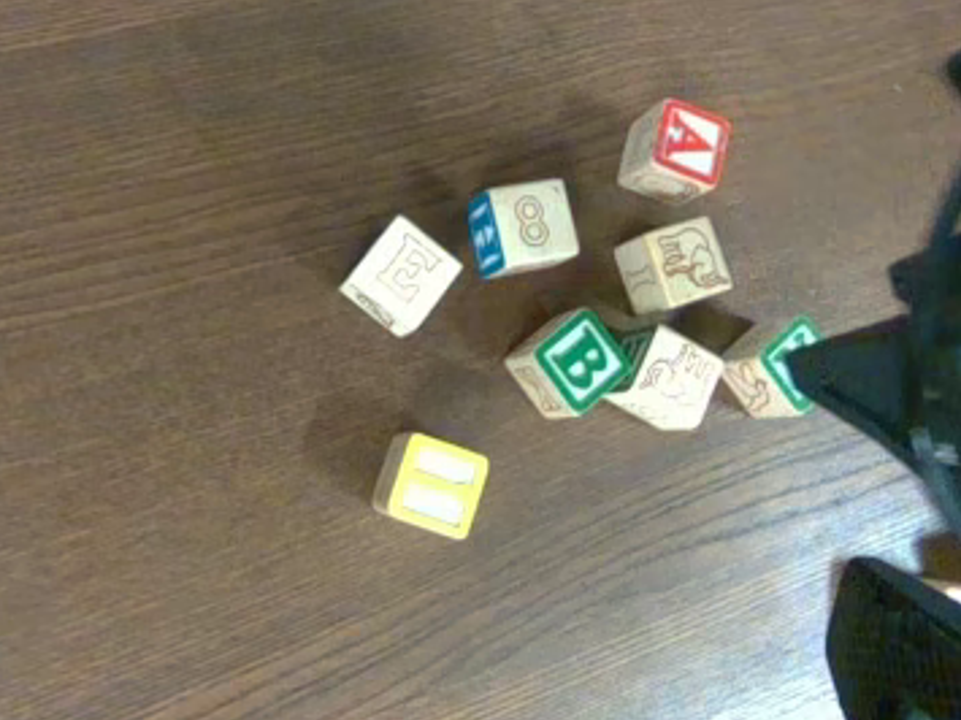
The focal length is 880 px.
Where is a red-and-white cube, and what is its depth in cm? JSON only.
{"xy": [678, 147], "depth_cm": 35.0}
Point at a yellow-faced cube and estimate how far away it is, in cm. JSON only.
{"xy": [431, 483], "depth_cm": 30.7}
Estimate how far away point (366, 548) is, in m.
0.328
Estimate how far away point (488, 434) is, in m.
0.346
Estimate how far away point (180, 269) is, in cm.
33.0
